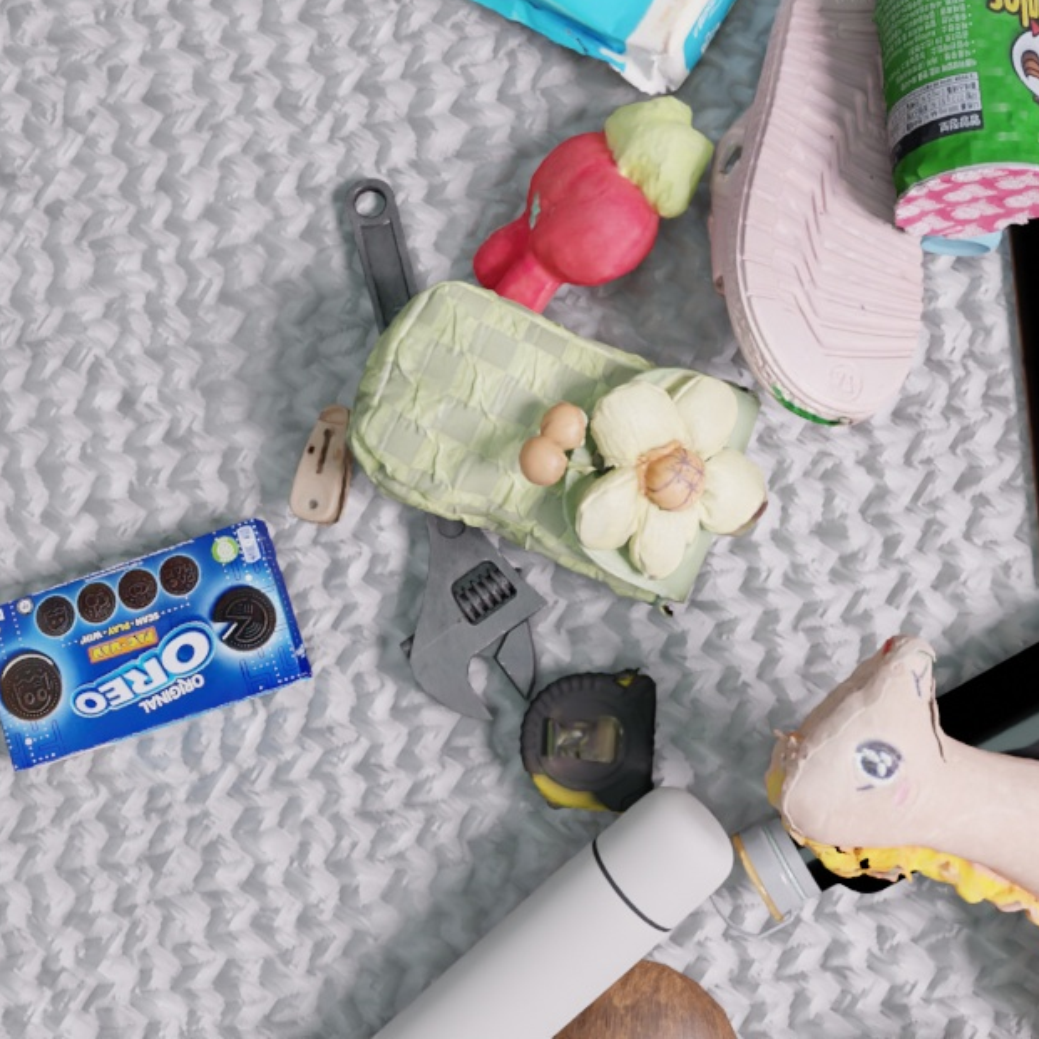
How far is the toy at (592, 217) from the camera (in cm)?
72.4
